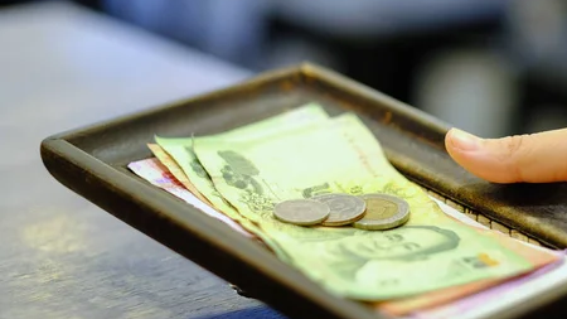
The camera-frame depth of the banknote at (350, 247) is 681 millimetres.
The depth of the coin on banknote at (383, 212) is 718 millimetres.
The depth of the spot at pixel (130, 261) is 772 millimetres.
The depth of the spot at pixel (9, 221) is 815 millimetres.
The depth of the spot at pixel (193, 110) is 804 millimetres.
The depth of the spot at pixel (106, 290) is 742 millimetres.
